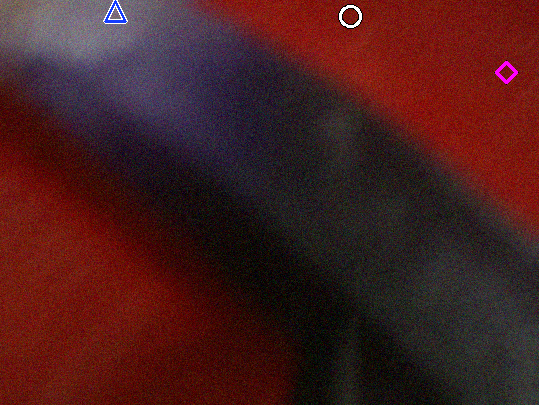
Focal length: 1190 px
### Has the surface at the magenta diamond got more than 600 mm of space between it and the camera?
no

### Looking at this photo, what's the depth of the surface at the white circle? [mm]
254

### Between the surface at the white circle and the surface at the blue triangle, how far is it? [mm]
60

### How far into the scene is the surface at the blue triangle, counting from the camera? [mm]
214

